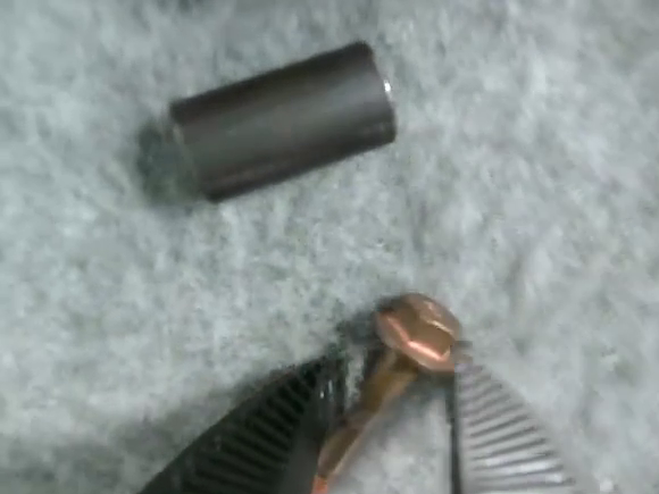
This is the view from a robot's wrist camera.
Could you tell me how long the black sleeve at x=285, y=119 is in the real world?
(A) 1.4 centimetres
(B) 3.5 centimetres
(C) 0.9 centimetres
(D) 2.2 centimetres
B
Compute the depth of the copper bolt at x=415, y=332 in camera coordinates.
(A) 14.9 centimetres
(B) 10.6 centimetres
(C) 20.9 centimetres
B
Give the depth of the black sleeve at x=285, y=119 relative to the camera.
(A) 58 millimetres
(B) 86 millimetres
B
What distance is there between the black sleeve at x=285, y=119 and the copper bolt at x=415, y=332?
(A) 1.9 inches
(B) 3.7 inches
A
